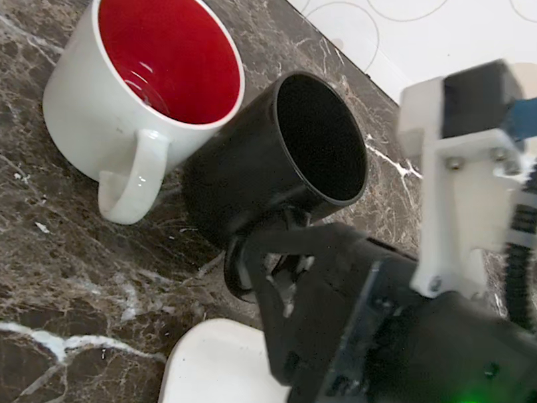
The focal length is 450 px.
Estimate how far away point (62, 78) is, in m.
0.22
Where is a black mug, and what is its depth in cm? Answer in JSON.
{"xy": [271, 159], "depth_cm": 23.4}
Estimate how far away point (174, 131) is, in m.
0.21
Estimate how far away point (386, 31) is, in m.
0.54
